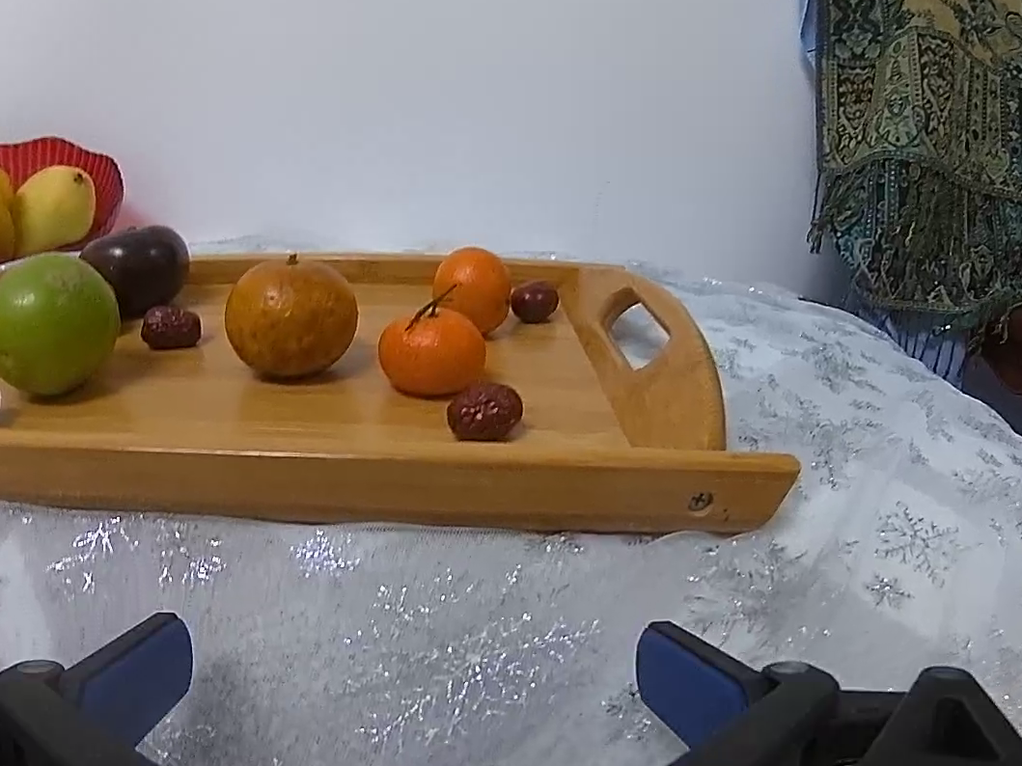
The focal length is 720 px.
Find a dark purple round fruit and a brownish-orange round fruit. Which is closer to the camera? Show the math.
Dark purple round fruit: pixel (141, 268), depth ≈ 35.3 cm
Brownish-orange round fruit: pixel (292, 318), depth ≈ 26.7 cm
Depths: 26.7 < 35.3
Closer: brownish-orange round fruit
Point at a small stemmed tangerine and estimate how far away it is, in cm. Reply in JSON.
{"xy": [432, 352], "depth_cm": 26.4}
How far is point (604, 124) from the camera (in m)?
0.654
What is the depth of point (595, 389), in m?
0.288
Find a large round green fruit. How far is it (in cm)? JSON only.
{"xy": [51, 323], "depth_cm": 24.8}
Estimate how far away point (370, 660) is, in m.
0.169
